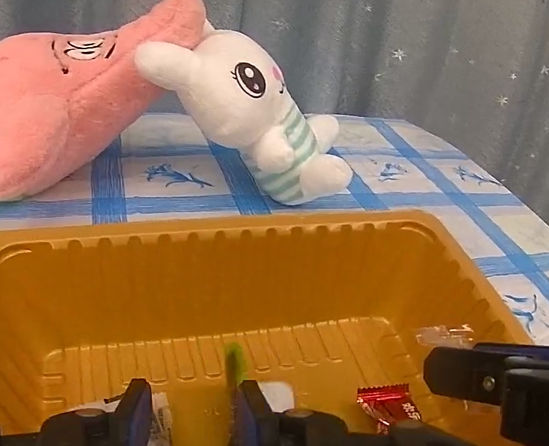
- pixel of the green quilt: no green quilt visible
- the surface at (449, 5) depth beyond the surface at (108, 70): 330 mm
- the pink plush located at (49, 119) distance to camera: 320 mm
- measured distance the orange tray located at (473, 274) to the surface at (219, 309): 146 mm
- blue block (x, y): not visible
